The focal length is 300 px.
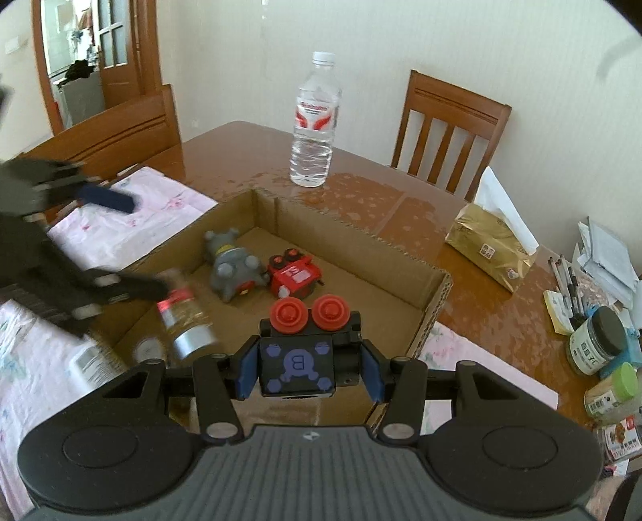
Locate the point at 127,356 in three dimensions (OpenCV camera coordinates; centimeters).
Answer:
(-18.4, 8.2, 25.0)

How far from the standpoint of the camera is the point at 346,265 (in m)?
0.338

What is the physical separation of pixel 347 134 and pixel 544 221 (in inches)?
36.43

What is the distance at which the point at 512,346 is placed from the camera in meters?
0.301

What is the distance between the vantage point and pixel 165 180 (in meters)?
0.464

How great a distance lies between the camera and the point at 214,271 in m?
0.292

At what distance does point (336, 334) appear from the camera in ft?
0.445

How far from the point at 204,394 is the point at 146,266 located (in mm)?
235

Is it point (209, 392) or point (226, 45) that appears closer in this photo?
point (209, 392)

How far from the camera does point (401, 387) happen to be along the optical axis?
7.6 cm

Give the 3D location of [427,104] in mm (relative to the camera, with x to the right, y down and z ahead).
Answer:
(422, -618, 892)

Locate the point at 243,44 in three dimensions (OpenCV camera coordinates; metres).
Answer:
(-0.335, -1.147, 1.130)

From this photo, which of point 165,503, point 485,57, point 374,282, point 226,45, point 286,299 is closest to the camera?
point 165,503

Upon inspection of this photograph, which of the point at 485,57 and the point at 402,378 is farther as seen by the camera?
the point at 485,57

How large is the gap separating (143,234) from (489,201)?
1.594ft

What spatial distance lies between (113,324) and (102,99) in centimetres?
278.0

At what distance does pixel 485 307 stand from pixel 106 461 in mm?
401

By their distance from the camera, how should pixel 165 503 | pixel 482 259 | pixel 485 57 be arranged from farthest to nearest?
pixel 485 57, pixel 482 259, pixel 165 503

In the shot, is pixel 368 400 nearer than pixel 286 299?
No

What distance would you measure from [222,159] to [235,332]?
0.389 m

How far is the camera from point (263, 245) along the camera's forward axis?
364 mm

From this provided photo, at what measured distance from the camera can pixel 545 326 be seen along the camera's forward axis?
0.321 m

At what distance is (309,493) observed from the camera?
38 mm
